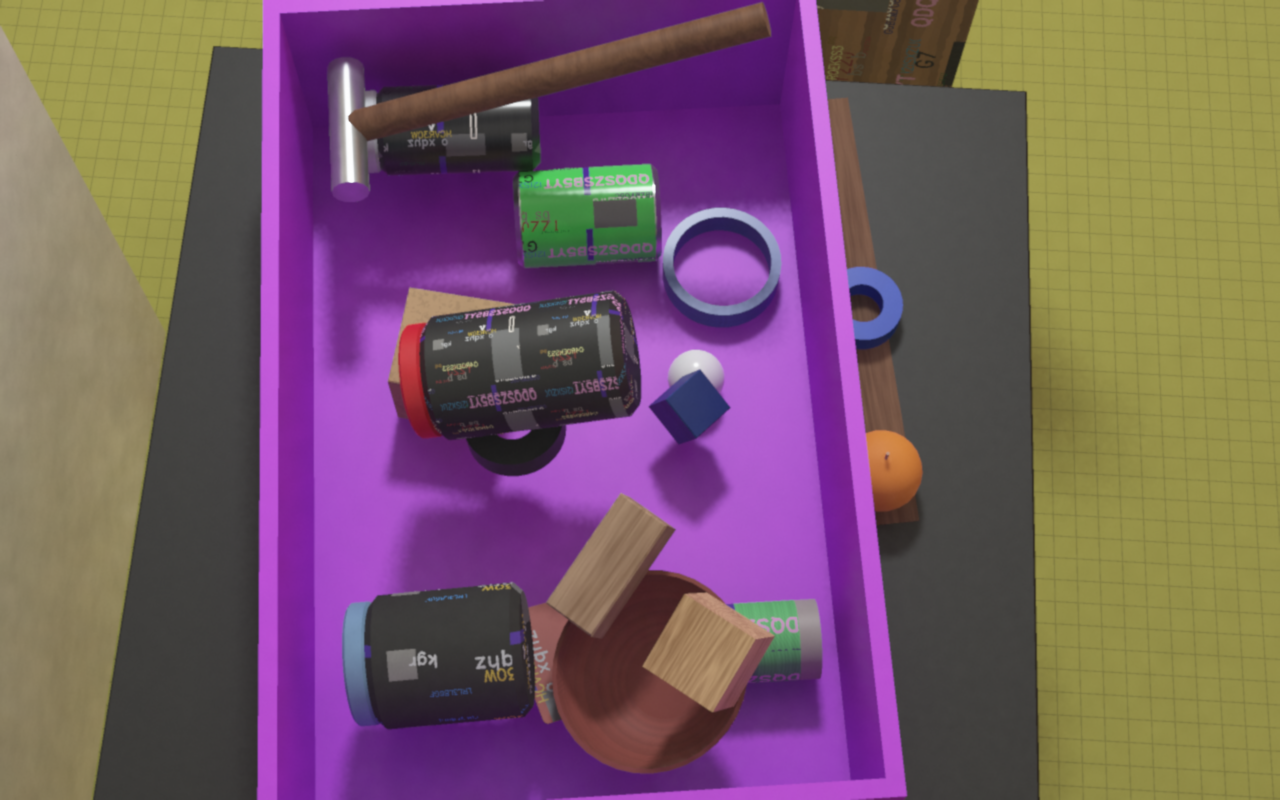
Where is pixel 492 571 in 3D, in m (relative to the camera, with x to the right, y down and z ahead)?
(-0.108, 0.126, 1.427)

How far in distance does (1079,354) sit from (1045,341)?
40 mm

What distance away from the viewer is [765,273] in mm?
1518

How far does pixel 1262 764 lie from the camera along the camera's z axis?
79.76 inches

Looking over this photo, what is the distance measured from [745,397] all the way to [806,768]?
0.934 feet

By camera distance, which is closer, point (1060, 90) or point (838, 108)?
point (838, 108)

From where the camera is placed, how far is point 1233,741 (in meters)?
2.03

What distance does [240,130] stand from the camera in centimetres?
156.2

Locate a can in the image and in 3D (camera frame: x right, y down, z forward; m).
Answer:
(587, 216), at (-0.039, -0.137, 1.456)

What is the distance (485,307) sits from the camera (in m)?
1.42

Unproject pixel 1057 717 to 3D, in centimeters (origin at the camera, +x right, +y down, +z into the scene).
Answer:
(43.8, 33.3, 204.2)

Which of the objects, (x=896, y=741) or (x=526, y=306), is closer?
(x=896, y=741)

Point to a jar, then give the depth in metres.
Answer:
(439, 657), 1.261 metres

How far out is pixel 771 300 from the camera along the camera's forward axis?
1.51 m

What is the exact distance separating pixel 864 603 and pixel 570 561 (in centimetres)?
26.2

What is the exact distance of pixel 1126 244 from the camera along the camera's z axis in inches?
88.40

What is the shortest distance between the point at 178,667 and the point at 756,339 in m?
0.49

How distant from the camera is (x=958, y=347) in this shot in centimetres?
150.0

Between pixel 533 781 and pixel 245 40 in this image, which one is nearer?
pixel 533 781
